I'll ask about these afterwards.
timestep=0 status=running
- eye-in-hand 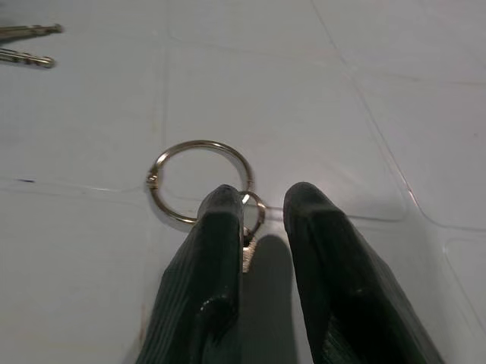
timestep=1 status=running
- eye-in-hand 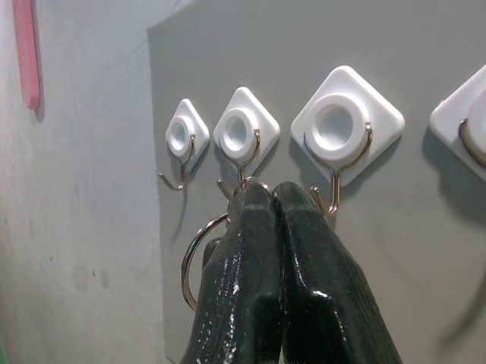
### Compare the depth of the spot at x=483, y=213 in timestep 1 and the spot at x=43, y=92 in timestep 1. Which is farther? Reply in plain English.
Of the pair the spot at x=483, y=213 in timestep 1 and the spot at x=43, y=92 in timestep 1, the one farther out is the spot at x=43, y=92 in timestep 1.

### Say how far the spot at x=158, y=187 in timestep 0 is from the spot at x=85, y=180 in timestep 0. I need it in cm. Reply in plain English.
Going straight from the spot at x=158, y=187 in timestep 0 to the spot at x=85, y=180 in timestep 0 covers 2.7 cm.

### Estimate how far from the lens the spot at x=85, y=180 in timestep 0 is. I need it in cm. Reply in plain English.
The spot at x=85, y=180 in timestep 0 has a depth from the camera of 11.4 cm.

